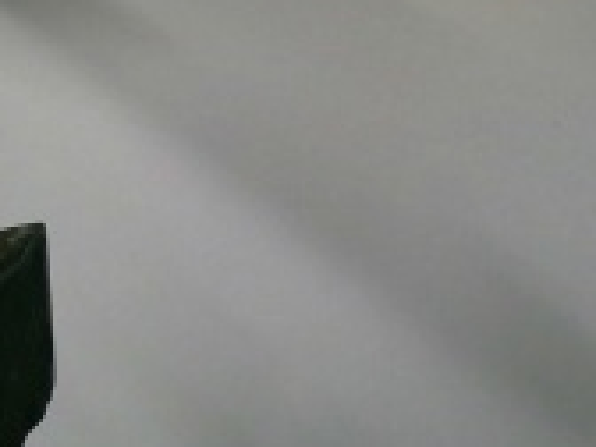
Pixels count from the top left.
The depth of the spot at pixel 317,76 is 8.4in.
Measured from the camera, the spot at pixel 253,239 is 7.3in away.
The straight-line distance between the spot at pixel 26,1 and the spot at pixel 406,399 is 6.7in.
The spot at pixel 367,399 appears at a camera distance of 6.3in.
